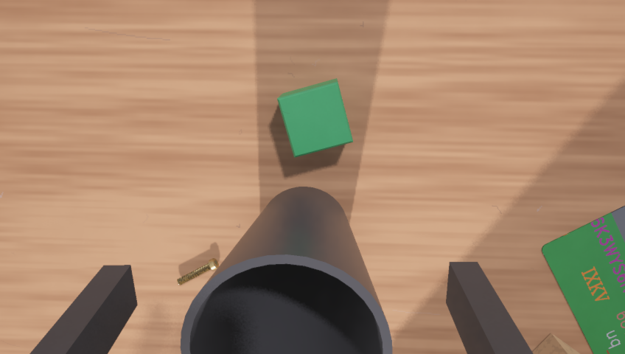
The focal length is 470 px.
Please report the distance between the lens and the bolt at pixel <199, 271>. In cm, please. Return JSON. -> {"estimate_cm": 25.8}
Please report the distance between the lens and the card at pixel <594, 279>. In cm, please. Return JSON. -> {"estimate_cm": 25.5}
Please report the distance between the lens and the block at pixel <315, 118>. In cm, please. Return JSON. -> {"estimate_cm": 21.1}
Please report the distance between the lens and the cup at pixel <290, 291>. In cm, please. Return JSON. -> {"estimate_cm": 23.3}
Please report the distance between the lens and pixel <333, 116>. In cm, please. Return JSON. -> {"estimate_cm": 21.0}
Please report the distance between the lens and pixel <413, 189>. In cm, please. Return JSON. -> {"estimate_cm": 24.6}
Roughly how far is the cup at pixel <290, 291> from the block at pixel <315, 118> in the actual scene (cm)? Return JSON. -> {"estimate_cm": 8.6}
